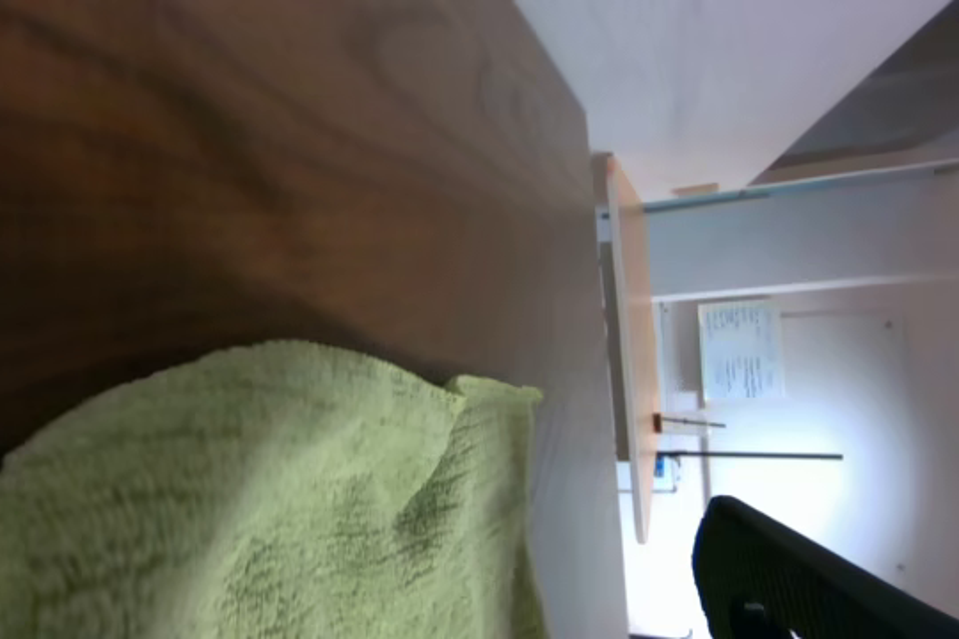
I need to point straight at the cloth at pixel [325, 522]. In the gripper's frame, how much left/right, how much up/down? left: 2.4 centimeters and down: 3.6 centimeters
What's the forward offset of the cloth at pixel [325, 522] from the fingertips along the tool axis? 3.6 centimeters
